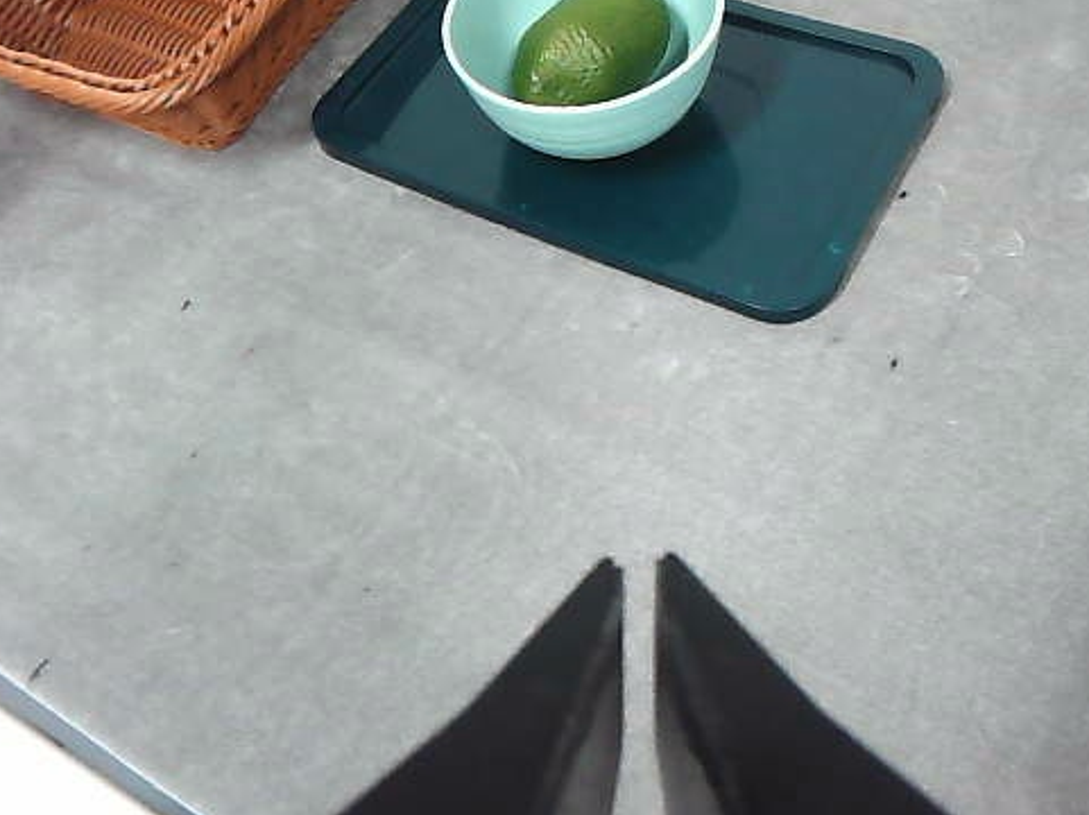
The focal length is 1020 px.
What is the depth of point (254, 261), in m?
0.453
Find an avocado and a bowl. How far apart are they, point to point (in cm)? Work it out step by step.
Avocado: at (589, 39), depth ≈ 43.8 cm
Bowl: at (485, 21), depth ≈ 45.7 cm
Gap in the image plane ≈ 4.9 cm
Depth gap = 45.7 - 43.8 = 1.9 cm
Distance = √(gap in the image plane² + depth gap²) = √(4.9² + 1.9²) = 5.3 cm
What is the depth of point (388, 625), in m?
0.357
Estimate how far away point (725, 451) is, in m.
0.378
